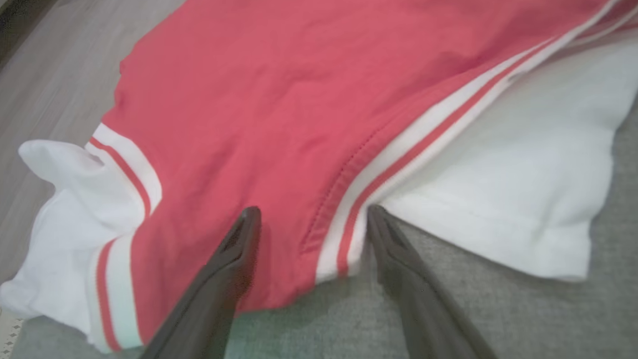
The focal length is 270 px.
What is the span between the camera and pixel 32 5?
4.419ft

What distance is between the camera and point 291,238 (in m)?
0.095

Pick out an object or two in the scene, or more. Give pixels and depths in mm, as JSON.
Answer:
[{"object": "garment", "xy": [290, 91], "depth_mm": 134}]

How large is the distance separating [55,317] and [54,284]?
0.052ft

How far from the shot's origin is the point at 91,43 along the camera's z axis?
101.5cm

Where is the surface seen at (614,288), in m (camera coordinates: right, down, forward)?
(0.089, 0.032, 0.076)

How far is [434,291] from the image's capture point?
0.222 feet

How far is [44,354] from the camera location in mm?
115

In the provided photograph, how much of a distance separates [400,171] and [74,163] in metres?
0.168

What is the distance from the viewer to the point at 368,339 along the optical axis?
0.084 metres

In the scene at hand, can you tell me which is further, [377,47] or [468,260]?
[377,47]

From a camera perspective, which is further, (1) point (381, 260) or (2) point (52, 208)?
(2) point (52, 208)

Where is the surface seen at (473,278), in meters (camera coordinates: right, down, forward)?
(0.050, 0.032, 0.086)

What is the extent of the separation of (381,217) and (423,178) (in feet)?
0.073

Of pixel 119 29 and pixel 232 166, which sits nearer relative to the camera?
pixel 232 166

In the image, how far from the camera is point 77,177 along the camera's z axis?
0.137 meters

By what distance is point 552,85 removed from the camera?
0.339 feet
